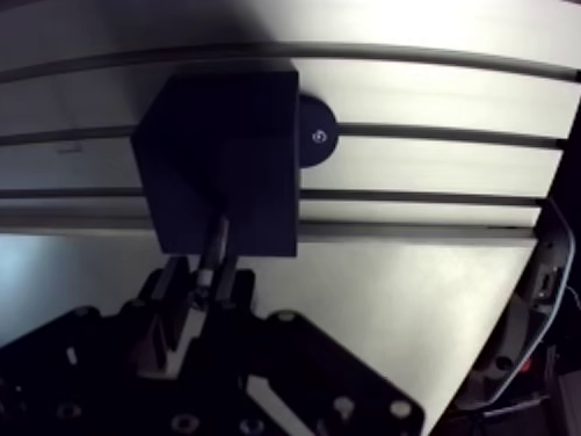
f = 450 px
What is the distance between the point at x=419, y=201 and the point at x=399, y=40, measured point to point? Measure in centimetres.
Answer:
11.5
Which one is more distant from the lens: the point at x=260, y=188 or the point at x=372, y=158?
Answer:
point at x=372, y=158
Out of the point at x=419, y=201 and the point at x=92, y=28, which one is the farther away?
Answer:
point at x=419, y=201
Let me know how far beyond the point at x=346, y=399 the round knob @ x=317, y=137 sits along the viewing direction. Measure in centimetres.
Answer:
15.8
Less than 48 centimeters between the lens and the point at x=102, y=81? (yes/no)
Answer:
Yes.
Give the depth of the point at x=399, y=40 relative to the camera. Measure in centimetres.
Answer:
22.1
